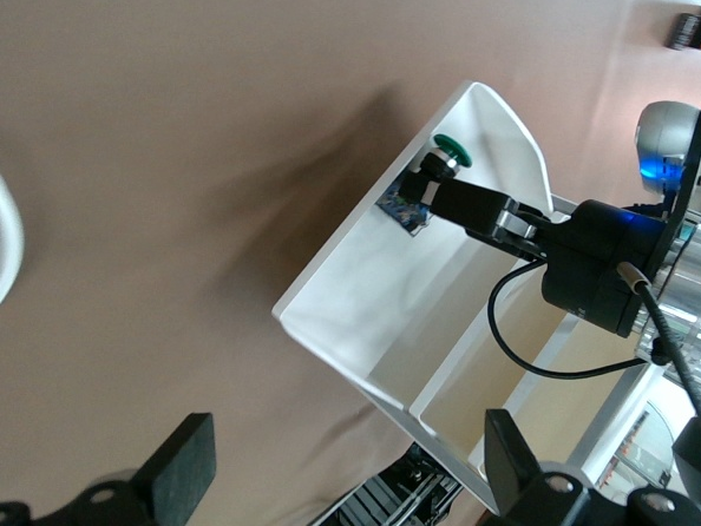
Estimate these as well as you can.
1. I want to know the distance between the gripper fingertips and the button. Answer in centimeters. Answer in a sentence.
It's 25.1 cm.
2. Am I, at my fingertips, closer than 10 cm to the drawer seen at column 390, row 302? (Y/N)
N
